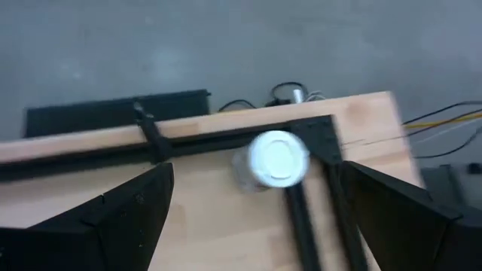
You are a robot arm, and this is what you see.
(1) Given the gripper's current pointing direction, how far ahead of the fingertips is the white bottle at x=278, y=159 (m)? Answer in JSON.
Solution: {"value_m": 0.078}
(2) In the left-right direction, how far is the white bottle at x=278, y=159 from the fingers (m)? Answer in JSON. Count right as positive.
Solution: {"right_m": 0.019}
